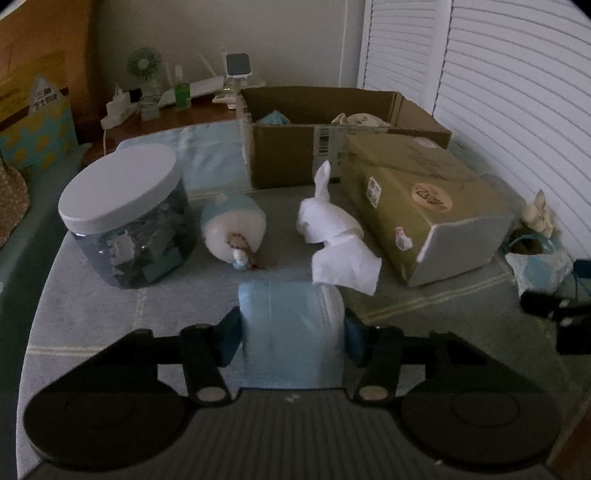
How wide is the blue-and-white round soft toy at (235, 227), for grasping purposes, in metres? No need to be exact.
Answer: 0.04 metres.
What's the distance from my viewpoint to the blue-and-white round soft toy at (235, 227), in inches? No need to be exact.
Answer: 7 inches.
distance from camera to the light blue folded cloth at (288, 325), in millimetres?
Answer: 116 millimetres.
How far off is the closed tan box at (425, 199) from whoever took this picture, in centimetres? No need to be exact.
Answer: 16 centimetres.
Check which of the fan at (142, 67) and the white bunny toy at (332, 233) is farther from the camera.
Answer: The fan.
